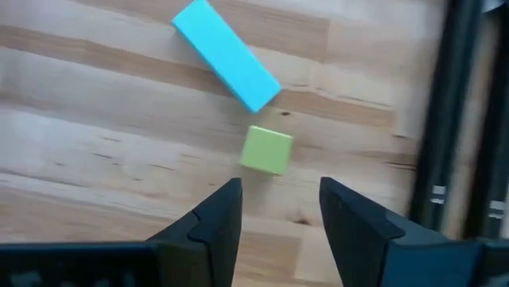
Query: with the teal bar at <225, 54> as reference, is the light green cube at <266, 150> up or down in the image
Result: down
Query: Quick one: is the teal bar at <225, 54> right or left of the gripper in the frame?
Result: left
Query: Does a forward translation of 50 millimeters carry the gripper's fingertips past the point level with the light green cube at <266, 150>? True or false?
Result: False
